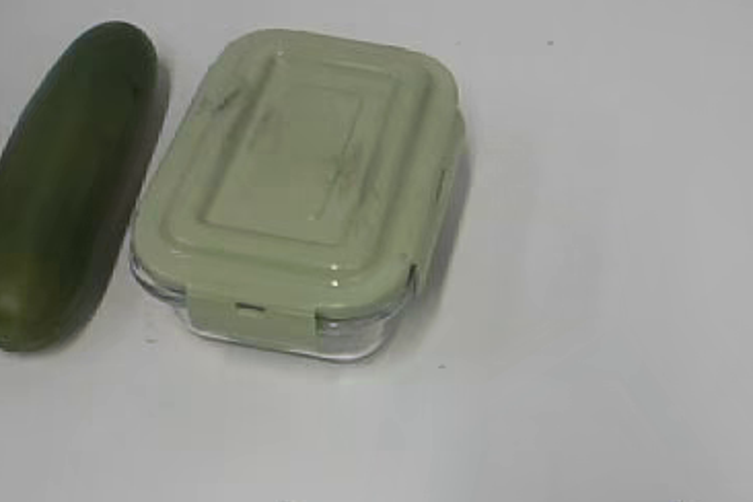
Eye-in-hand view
the lunch box near (301, 192) aperture needed:
0.111 m
